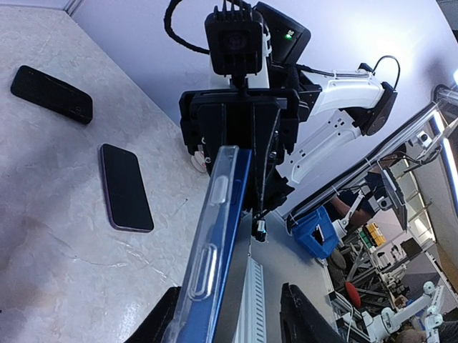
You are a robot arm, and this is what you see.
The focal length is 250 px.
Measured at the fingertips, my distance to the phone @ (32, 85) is forty centimetres.
